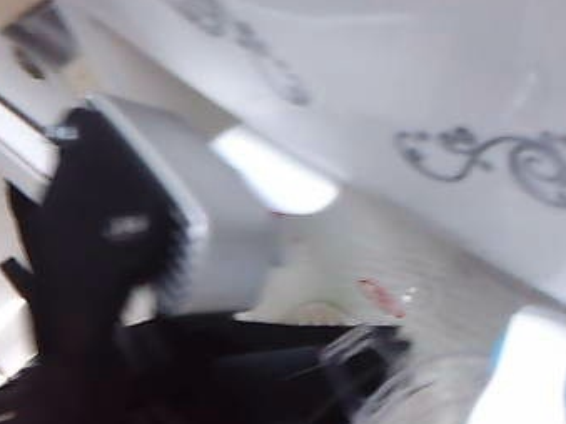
Operator: Compute the depth of the spot at pixel column 251, row 49 in camera coordinates. [centimetres] Roughly is fine. Reply in plain English.
Robot: Seen from the camera, the spot at pixel column 251, row 49 lies at a depth of 17 cm.
Operator: Which is closer to the camera if you compare the spot at pixel column 114, row 107 and the spot at pixel column 306, row 319? Reply in plain English.
Robot: When the spot at pixel column 114, row 107 and the spot at pixel column 306, row 319 are compared by distance to the camera, the closer is the spot at pixel column 114, row 107.
Operator: For the spot at pixel column 126, row 47 and the spot at pixel column 236, row 15, which is farther from the camera? Reply in plain English.
Robot: Comparing the spot at pixel column 126, row 47 with the spot at pixel column 236, row 15, the object at greater depth is the spot at pixel column 126, row 47.
Operator: Is it more than 37 cm from the camera to the spot at pixel column 538, row 328? Write 1 for yes and 0 for no.
Robot: 0
Operator: Would the spot at pixel column 52, row 237 be more than 15 cm from the camera in this shot? Write 1 for yes and 0 for no.
Robot: 1
Operator: Q: distance between the spot at pixel column 126, row 47 and the spot at pixel column 251, row 49? [centimetres] Roughly is fine. Reply in plain English.
Robot: The distance from the spot at pixel column 126, row 47 to the spot at pixel column 251, row 49 is 9 cm.
